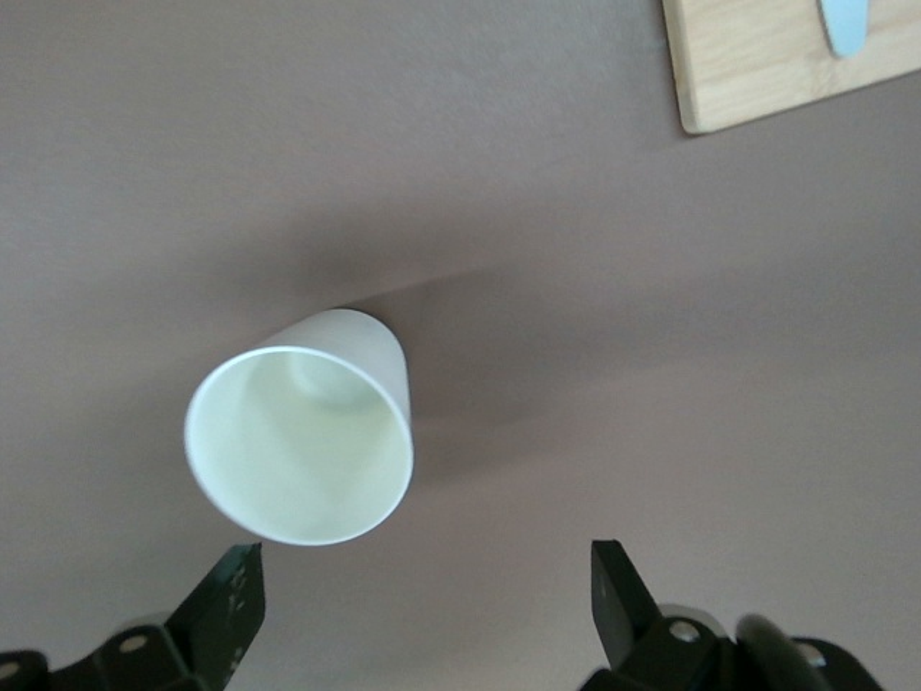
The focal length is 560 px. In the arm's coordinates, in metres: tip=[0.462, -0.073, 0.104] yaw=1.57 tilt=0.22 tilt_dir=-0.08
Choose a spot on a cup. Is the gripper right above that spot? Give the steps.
Cup: at (298, 446)
Going straight down, the gripper lands at: (442, 397)
Error right in the image ≈ -0.061 m
Error up in the image ≈ -0.010 m
Image right, in the arm's axes = (cos(yaw), sin(yaw)) = (cos(1.57), sin(1.57)) = (0.001, 1.000)
Image up, in the arm's axes = (-sin(yaw), cos(yaw)) = (-1.000, 0.001)
Move = error right × image right + error up × image up = -0.061 × (0.001, 1.000) + (-0.010) × (-1.000, 0.001) = (0.010, -0.061) m
New position = tip + move = (0.462, -0.073) + (0.010, -0.061) = (0.472, -0.134) m
Distance to move = √(0.010² + (-0.061)²) = 0.062 m
Lined up (within 0.02 m)? 0.062 ≥ 0.02, so no
